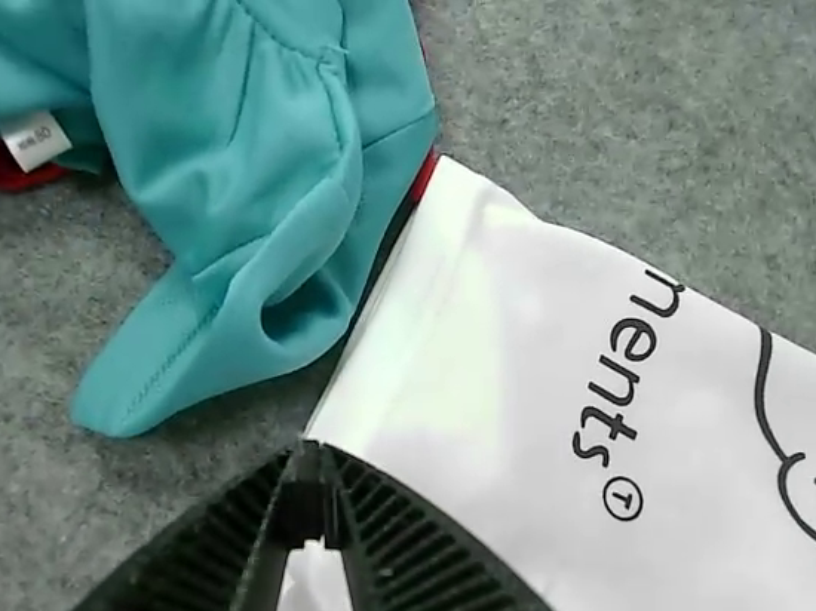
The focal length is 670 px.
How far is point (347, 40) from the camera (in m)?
0.18
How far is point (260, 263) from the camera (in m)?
0.14
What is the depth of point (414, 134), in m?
0.18
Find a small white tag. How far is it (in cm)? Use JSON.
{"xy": [34, 140], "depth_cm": 16.6}
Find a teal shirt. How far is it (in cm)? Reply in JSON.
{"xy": [266, 129], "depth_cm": 15.9}
